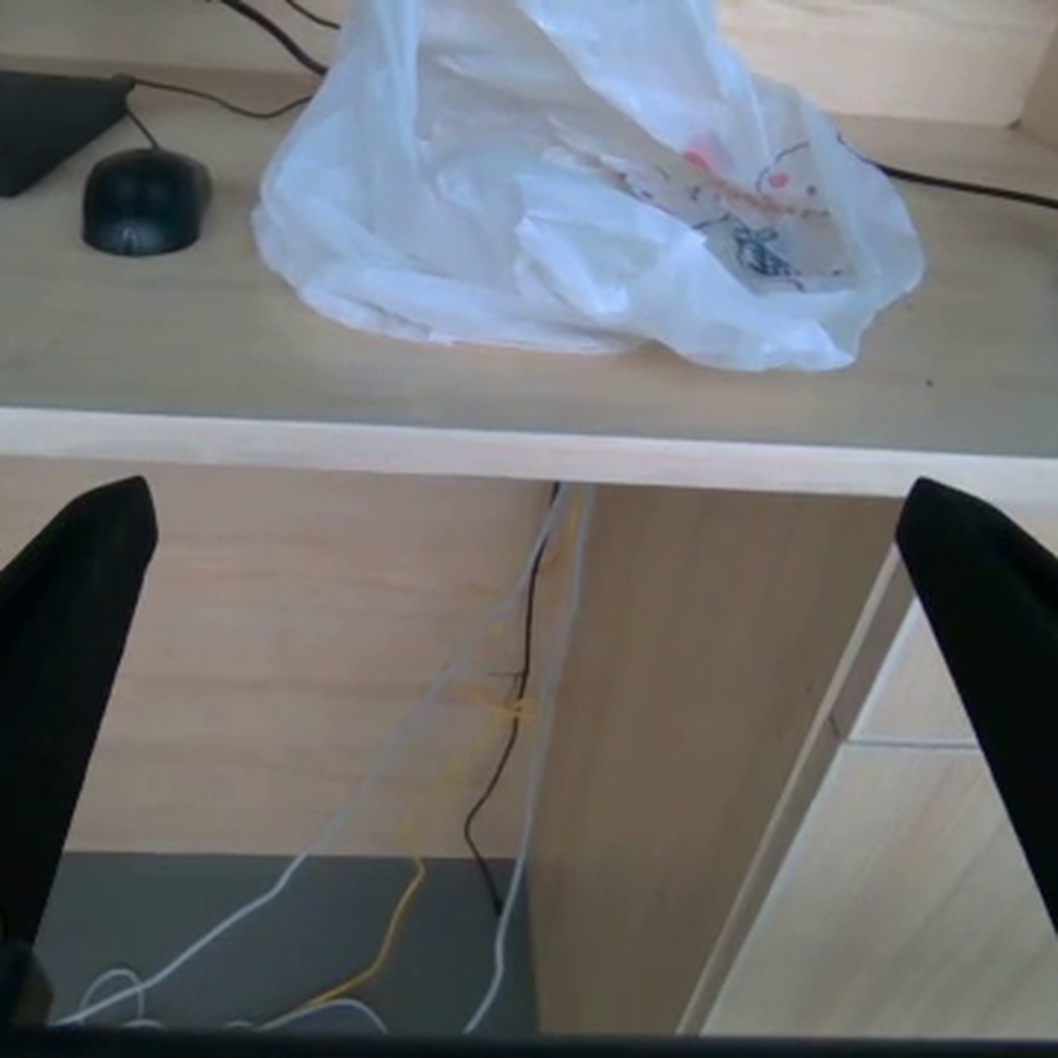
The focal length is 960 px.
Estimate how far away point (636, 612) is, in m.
0.718
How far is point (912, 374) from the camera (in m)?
0.375
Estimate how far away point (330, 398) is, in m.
0.325
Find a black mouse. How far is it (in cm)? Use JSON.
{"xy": [148, 186], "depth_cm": 42.0}
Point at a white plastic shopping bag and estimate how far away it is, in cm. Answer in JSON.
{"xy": [553, 186], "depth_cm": 30.3}
